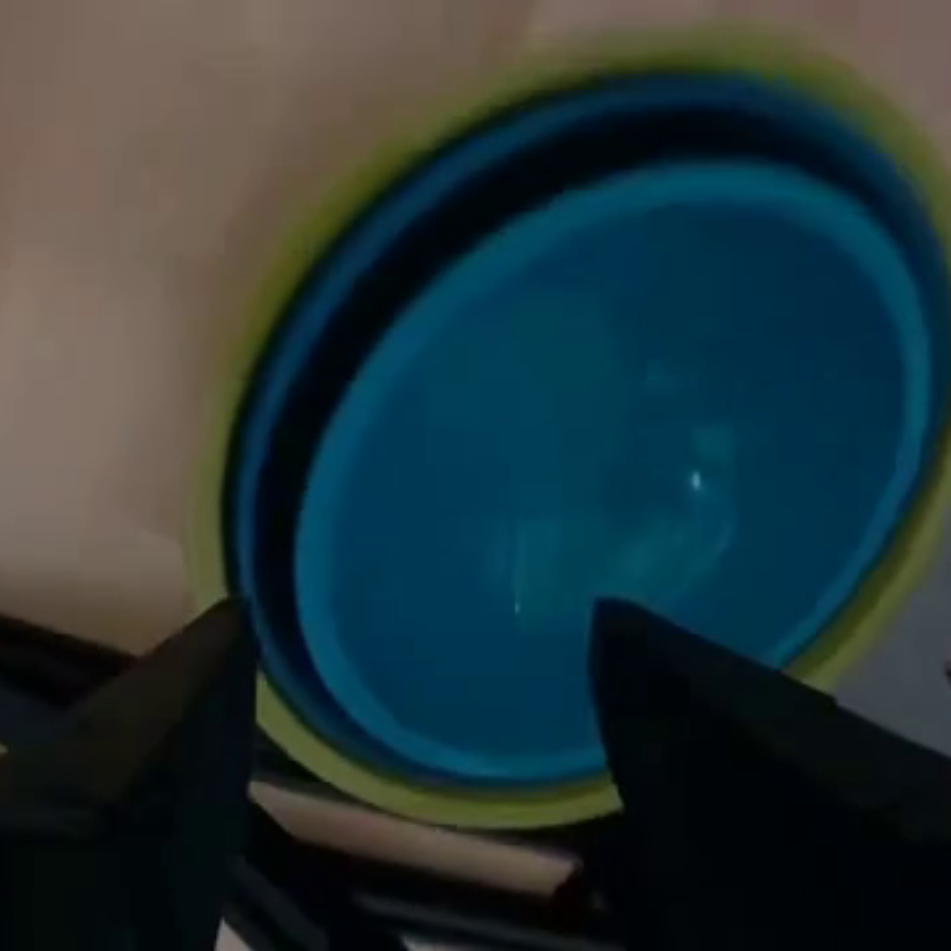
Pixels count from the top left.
> Right or left: which way to slide the gripper toward the light blue bowl @ <537, 490>?
right
> How far should I advance the hand so its fingertips are level with the teal blue bowl @ <643, 450>? In metres, please.
0.124 meters
> is the gripper right of the teal blue bowl @ <643, 450>
nope
> Forward distance along the tool axis, fingertips to the light blue bowl @ <537, 490>? In metres, please.
0.120 meters
